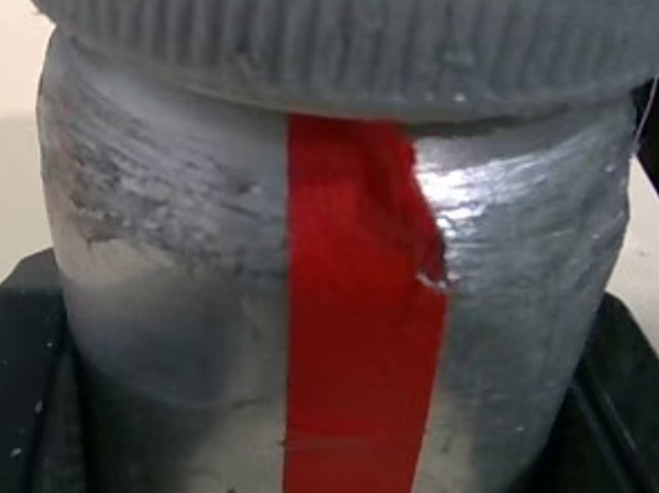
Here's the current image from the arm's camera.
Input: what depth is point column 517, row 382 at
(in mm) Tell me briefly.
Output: The distance from the camera to point column 517, row 382 is 64 millimetres.
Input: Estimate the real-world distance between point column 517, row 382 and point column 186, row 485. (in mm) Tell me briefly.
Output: distance from point column 517, row 382 to point column 186, row 485 is roughly 25 millimetres
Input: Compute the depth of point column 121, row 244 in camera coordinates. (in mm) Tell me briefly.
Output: Looking through the camera, point column 121, row 244 is about 59 millimetres away.
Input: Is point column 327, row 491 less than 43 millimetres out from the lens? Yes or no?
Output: no
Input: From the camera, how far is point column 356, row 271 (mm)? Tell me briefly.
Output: From the lens, point column 356, row 271 is about 56 millimetres away.
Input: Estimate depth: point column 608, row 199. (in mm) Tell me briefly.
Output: Seen from the camera, point column 608, row 199 lies at a depth of 64 millimetres.
